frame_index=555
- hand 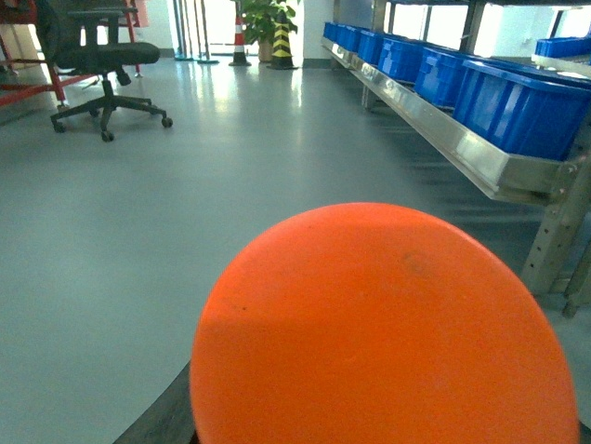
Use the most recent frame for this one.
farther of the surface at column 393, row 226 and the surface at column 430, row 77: surface at column 430, row 77
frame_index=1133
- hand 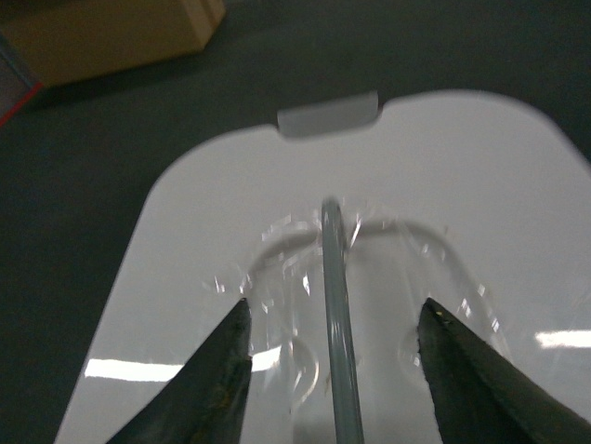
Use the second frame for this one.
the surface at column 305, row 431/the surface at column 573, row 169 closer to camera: surface at column 305, row 431
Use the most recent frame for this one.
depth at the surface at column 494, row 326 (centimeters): 12.7
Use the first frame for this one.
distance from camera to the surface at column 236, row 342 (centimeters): 7.1
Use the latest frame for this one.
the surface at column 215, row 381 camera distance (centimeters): 7.0
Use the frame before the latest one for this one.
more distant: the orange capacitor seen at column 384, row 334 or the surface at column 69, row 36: surface at column 69, row 36
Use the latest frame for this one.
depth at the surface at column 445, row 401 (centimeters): 8.2
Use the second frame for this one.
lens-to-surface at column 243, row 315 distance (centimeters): 9.2
